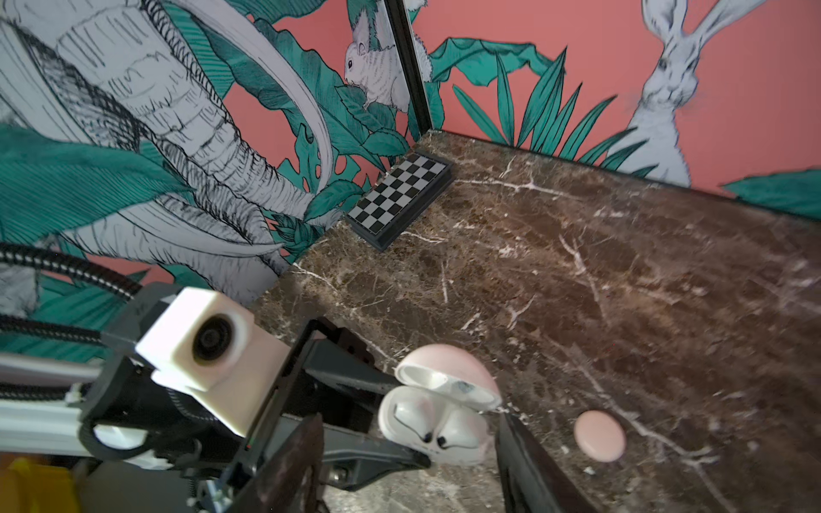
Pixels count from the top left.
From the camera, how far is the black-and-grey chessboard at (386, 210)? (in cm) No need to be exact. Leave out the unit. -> 63
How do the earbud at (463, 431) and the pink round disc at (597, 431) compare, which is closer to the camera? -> earbud
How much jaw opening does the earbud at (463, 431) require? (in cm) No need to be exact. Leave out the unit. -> 2
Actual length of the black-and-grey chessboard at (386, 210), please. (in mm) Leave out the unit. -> 253
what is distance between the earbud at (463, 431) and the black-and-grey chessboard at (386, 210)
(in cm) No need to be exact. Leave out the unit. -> 55
